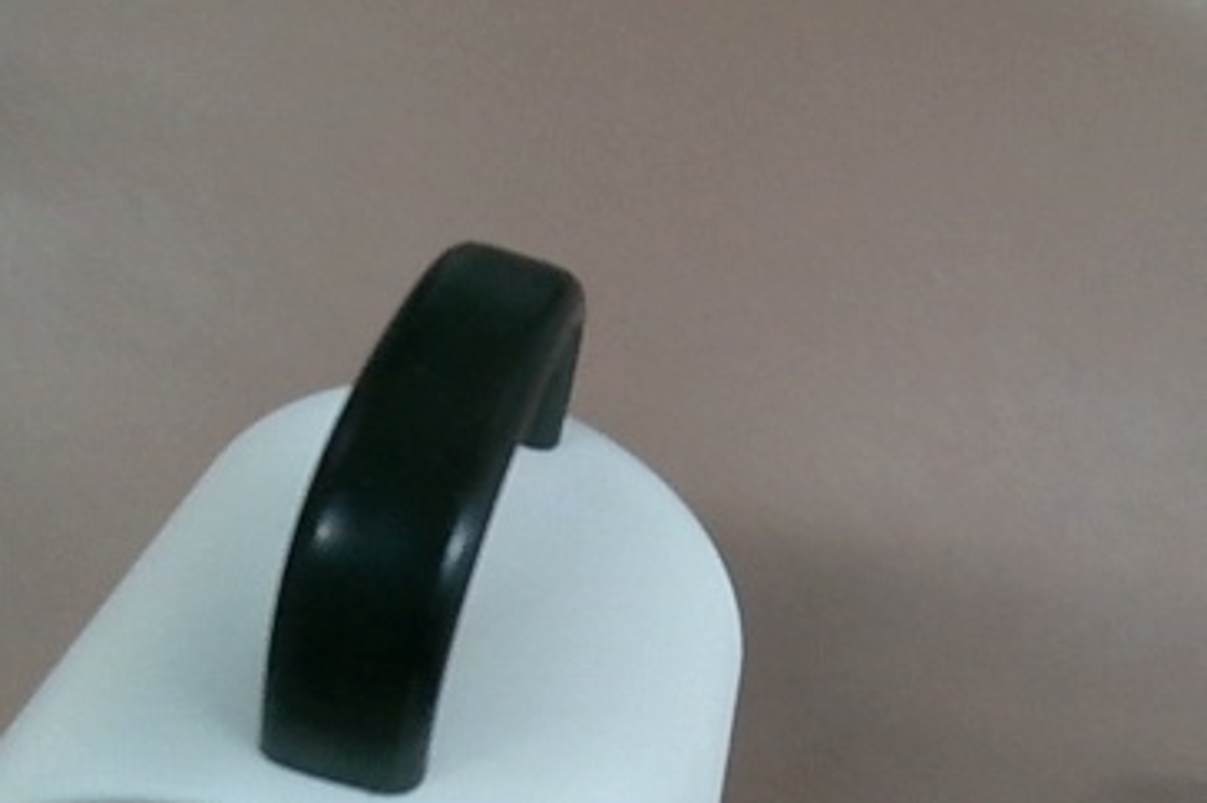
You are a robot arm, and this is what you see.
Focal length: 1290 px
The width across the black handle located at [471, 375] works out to 1.6 cm.
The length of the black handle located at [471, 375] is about 5.7 cm.
